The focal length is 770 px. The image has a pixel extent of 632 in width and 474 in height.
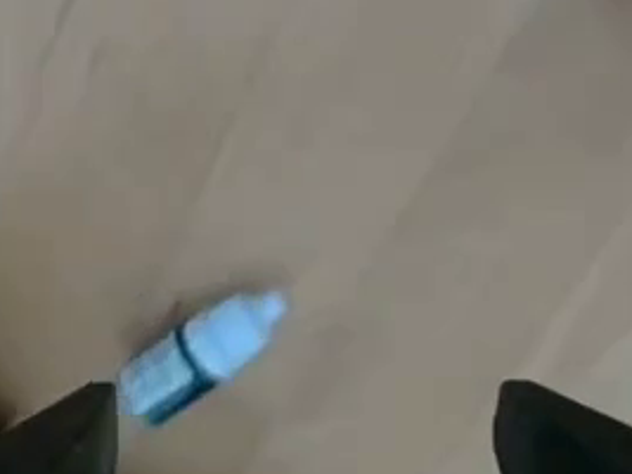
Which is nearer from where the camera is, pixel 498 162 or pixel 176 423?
pixel 498 162

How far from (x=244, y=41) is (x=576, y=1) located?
0.232 ft

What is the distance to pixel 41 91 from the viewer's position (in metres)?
0.174

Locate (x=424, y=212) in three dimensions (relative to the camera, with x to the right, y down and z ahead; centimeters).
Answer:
(2.5, -0.6, 18.8)

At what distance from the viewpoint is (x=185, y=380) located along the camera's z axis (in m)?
0.184

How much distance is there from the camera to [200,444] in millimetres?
209

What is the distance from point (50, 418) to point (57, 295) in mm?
113

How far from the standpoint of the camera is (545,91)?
180 millimetres

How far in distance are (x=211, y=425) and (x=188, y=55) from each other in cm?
9.9

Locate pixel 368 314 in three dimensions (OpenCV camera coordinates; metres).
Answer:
(0.012, 0.020, 0.197)

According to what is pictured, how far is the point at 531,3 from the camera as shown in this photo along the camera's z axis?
0.173 metres

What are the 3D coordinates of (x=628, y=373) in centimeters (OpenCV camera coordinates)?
(7.9, 3.5, 20.6)

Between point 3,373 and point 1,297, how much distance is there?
0.075 ft

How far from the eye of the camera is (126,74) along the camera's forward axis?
173mm

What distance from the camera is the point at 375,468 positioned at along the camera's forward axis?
0.214 m

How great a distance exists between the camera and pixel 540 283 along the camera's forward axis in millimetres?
196

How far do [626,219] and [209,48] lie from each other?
0.344 feet

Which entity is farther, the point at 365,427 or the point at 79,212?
the point at 365,427

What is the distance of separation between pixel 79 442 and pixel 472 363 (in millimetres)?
137

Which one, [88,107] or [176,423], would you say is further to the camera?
[176,423]

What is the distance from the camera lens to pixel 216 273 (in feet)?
0.627
